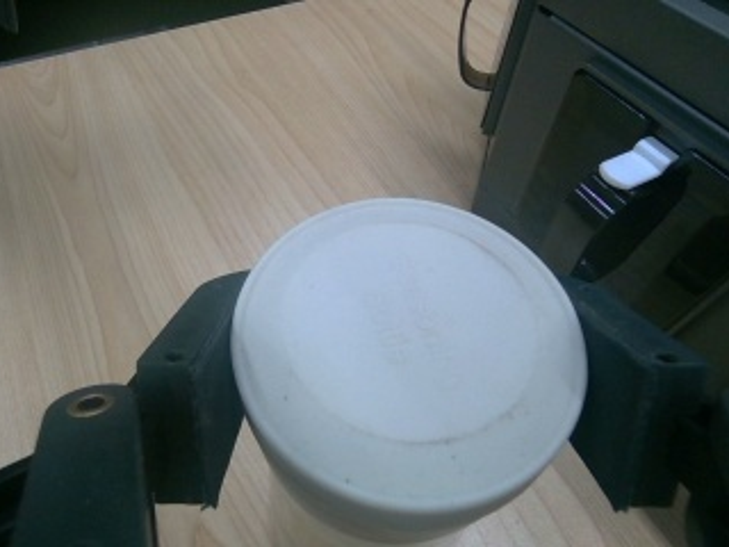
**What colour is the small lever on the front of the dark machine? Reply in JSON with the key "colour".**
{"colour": "white"}

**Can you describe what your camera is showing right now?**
My gripper is holding a round, pale object above a wood-grain surface, with a dark machine that has a white lever beside it.

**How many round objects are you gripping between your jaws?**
I am gripping one round object.

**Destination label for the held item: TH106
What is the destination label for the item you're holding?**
It's TH106.

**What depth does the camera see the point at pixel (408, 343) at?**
Approximately 8.1 cm

